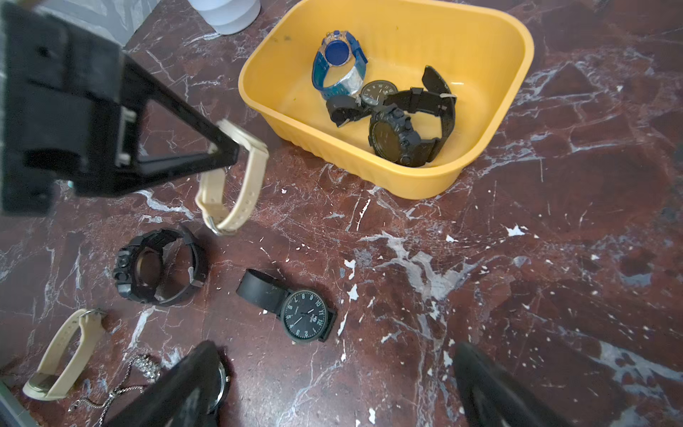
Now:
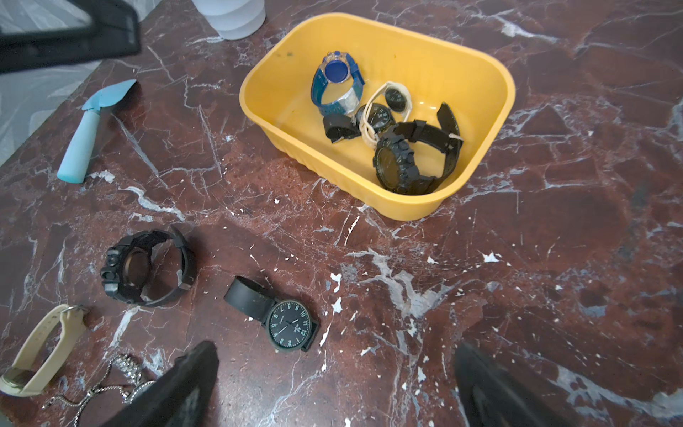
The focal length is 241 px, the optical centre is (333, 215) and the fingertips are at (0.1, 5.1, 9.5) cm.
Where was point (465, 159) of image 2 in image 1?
[480, 129]
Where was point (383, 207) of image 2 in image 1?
[394, 186]
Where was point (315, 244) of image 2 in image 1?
[326, 232]
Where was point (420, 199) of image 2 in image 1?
[429, 171]
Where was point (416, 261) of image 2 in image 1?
[434, 240]
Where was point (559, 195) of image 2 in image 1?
[588, 158]
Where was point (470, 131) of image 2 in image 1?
[483, 98]
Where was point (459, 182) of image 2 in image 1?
[474, 152]
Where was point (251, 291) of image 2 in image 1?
[264, 283]
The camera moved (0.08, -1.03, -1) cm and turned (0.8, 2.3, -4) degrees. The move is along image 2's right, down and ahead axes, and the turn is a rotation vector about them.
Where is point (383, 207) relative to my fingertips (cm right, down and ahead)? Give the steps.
Same point in image 1: (394, 186)
Lens distortion: small, but non-square pixels can throw off triangulation
Depth by eye ≈ 21.2 cm
Right of the camera = (x - centre x) * depth / focal length = (383 - 333) * 21.2 / 241 = 4.4 cm
Down from the camera = (y - centre y) * depth / focal length = (207 - 215) * 21.2 / 241 = -0.7 cm
Offset = (right, down, depth) - fingertips = (4.4, -0.7, 21.2) - (0.1, 5.1, 9.5) = (4.3, -5.8, 11.7) cm
Between the fingers? no
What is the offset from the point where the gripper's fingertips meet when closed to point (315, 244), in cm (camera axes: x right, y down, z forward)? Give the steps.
Same point in image 1: (326, 232)
Lens distortion: small
Corrected for the turn = (326, 232) rotated by (-0.8, -2.3, 4) degrees = (315, 235)
Disparity in y = 235 - 244 = -9 px, too small to triangulate
Depth by eye ≈ 24.7 cm
Right of the camera ≈ -1.9 cm
Down from the camera ≈ 2.8 cm
Offset = (right, down, depth) - fingertips = (-1.9, 2.8, 24.7) - (0.1, 5.1, 9.5) = (-2.0, -2.3, 15.2) cm
Between the fingers? no
